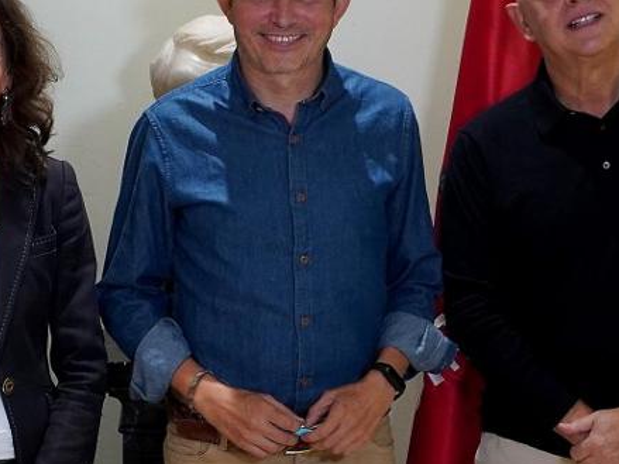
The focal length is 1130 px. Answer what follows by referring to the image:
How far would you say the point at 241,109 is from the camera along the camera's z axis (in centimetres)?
188

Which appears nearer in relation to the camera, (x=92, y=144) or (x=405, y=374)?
(x=405, y=374)

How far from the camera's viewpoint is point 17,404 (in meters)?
1.68

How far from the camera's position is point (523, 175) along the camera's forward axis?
6.45 feet

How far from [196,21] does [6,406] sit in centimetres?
89

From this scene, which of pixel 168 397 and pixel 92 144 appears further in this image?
pixel 92 144

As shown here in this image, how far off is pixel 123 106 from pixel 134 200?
0.79 meters

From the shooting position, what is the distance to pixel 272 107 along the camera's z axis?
1880mm

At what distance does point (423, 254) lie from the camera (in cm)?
194

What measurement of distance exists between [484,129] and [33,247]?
2.69 feet

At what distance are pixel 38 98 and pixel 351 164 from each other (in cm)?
53

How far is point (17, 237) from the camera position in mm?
1704

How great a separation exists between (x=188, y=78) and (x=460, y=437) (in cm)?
89

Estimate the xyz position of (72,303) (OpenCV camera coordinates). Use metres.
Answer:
(-0.38, 0.11, 1.77)

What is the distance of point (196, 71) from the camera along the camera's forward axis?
2170mm

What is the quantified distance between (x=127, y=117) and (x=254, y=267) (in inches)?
35.7

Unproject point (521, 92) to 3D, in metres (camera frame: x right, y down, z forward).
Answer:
(0.37, -0.25, 2.06)

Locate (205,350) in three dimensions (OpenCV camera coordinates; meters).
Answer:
(-0.17, 0.19, 1.86)

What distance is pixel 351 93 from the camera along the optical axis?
1.93 metres

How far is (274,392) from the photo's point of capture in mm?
1866
